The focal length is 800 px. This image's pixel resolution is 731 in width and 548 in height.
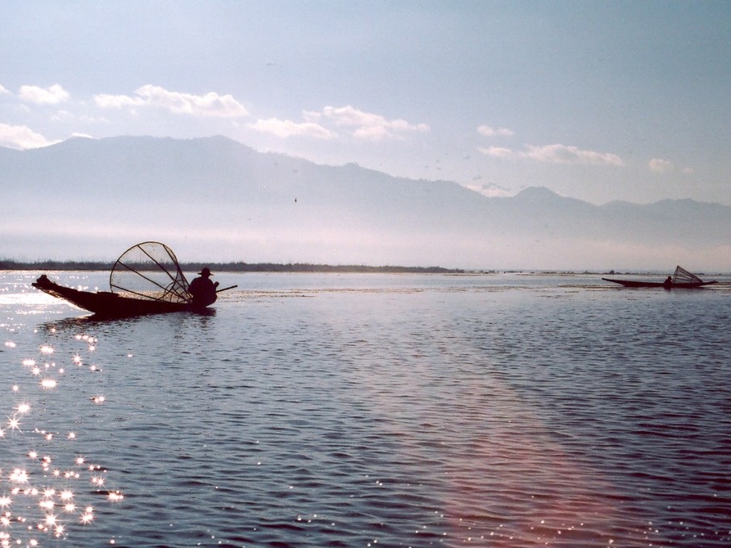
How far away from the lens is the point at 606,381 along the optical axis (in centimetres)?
2356

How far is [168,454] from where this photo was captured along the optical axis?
1374 cm

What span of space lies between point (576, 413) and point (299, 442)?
6.97m

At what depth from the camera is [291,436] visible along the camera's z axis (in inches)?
603

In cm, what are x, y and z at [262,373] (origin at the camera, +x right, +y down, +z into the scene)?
(-326, 314, 2513)

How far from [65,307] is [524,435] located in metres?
56.7

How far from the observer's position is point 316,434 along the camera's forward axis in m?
15.5

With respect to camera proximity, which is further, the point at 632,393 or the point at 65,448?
the point at 632,393

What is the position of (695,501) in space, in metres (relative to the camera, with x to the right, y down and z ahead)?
(4.63, 3.20, 11.17)

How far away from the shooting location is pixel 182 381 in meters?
23.3

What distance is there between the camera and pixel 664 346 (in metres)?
34.9

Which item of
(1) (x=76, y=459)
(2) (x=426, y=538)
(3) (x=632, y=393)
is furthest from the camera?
(3) (x=632, y=393)

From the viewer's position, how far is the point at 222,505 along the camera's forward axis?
10.8 meters

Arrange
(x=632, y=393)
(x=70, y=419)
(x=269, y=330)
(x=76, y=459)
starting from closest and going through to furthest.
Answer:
(x=76, y=459) → (x=70, y=419) → (x=632, y=393) → (x=269, y=330)

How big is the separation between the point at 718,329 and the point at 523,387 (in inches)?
1065

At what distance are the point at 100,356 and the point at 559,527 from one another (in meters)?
24.0

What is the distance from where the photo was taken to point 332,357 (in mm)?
29907

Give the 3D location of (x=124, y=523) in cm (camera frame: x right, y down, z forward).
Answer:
(-302, 312, 997)

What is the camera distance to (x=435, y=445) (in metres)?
14.6

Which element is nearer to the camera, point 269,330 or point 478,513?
point 478,513

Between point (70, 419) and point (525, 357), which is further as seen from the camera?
point (525, 357)

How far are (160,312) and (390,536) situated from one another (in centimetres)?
4729

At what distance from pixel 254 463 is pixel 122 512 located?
304 cm
